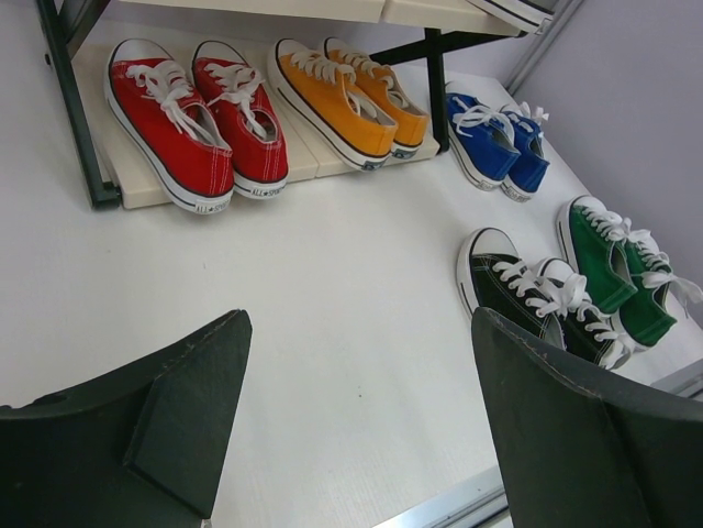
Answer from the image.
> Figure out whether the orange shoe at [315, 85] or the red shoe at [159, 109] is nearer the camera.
The red shoe.
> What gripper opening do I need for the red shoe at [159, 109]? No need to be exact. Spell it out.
Eight centimetres.
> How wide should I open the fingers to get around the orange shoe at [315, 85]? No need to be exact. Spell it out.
Eight centimetres.
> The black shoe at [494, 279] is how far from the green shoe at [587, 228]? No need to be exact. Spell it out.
Twenty-five centimetres.
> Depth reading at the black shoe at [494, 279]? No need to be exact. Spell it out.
Fifty-one centimetres.
